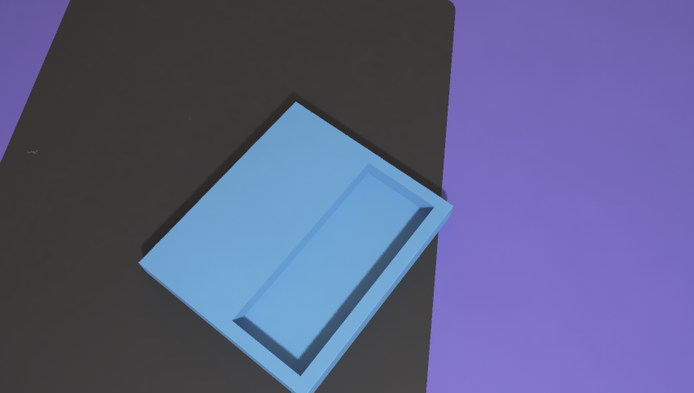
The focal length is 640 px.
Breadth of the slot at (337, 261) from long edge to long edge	5.0 cm
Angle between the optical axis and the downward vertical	26 degrees
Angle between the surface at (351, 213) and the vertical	90 degrees
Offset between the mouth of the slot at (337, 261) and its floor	1.3 cm
